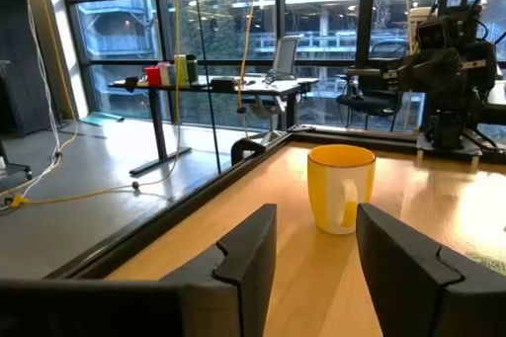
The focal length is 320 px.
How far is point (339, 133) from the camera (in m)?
0.842
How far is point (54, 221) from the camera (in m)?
2.125
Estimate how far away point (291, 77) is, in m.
2.646
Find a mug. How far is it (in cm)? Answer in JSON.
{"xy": [343, 193], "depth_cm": 38.3}
